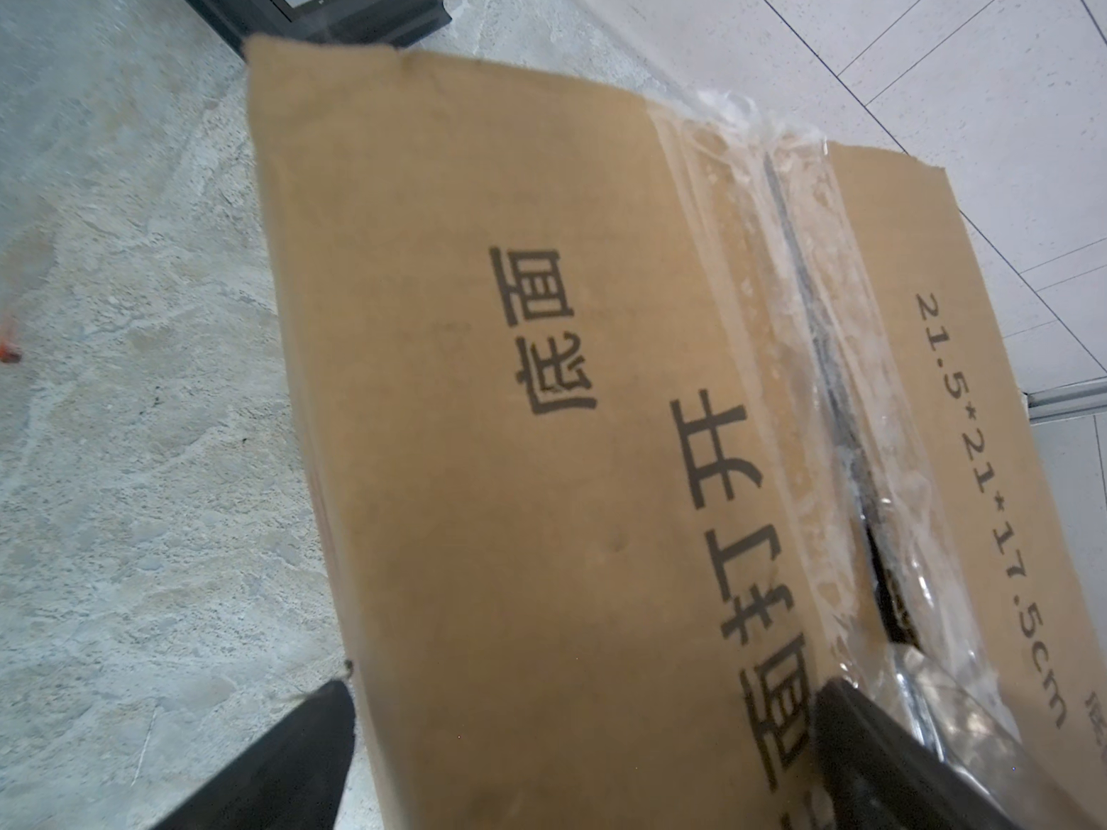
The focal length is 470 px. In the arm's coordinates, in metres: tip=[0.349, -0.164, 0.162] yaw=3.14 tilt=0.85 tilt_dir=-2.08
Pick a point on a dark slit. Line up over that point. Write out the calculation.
Dark slit: pixel (885, 581)
Where the gripper would land: (578, 706)
Error right in the image: about 0.060 m
Error up in the image: about 0.021 m
Image right, in the arm's axes = (cos(yaw), sin(yaw)) = (cos(3.14), sin(3.14)) = (-1.000, 0.002)
Image up, in the arm's axes = (-sin(yaw), cos(yaw)) = (-0.002, -1.000)
Move = error right * image right + error up * image up = 0.060 * (-1.000, 0.002) + 0.021 * (-0.002, -1.000) = (-0.060, -0.021) m
New position = tip + move = (0.349, -0.164) + (-0.060, -0.021) = (0.289, -0.185) m
Distance to move = sqrt((-0.060)^2 + (-0.021)^2) = 0.064 m
Lined up already (within 0.02 m)? 0.064 >= 0.02, so no
